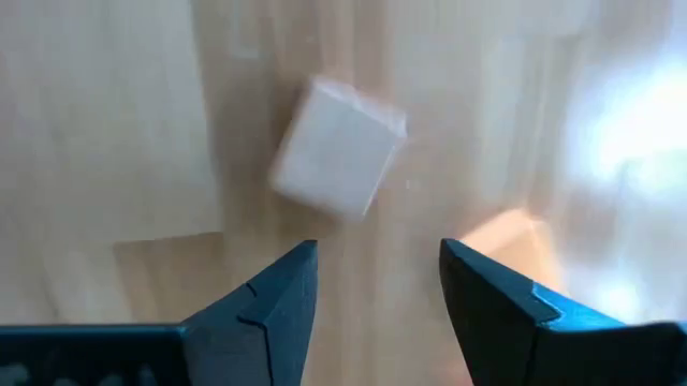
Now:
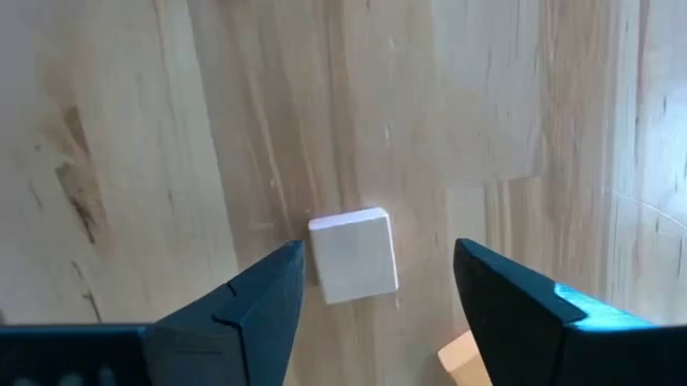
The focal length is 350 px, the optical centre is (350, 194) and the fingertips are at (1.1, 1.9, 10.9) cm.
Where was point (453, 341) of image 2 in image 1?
[486, 223]
